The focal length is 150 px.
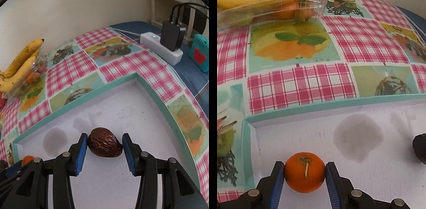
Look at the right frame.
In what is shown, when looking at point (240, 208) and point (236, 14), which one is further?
point (236, 14)

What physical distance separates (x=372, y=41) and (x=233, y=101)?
0.217 meters

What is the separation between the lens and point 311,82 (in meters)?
0.165

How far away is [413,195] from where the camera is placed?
0.450 ft

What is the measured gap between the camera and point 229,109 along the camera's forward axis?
0.141 meters

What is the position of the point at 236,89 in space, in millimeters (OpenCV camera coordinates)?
(-97, -21, 148)

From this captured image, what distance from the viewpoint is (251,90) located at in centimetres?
15.1

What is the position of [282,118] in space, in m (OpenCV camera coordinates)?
(-0.036, 0.013, 0.132)

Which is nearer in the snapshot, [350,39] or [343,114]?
[343,114]

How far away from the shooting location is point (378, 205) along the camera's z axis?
0.063 m

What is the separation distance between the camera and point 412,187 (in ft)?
0.462

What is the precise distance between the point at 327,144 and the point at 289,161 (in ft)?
0.162

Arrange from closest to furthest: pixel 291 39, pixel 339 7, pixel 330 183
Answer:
pixel 330 183, pixel 291 39, pixel 339 7

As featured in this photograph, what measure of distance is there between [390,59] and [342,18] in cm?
11.5

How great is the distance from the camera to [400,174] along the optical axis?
5.73 inches

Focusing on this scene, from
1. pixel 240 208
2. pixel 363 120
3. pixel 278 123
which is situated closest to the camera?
pixel 240 208

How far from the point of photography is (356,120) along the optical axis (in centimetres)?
16.0

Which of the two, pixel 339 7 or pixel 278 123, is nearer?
pixel 278 123

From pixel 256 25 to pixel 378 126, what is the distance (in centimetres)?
23.3

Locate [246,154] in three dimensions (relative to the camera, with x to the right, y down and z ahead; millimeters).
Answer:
(-63, 41, 105)

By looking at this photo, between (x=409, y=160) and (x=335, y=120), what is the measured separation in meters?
0.112

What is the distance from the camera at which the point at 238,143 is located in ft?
0.430

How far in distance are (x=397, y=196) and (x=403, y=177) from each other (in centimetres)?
2.5
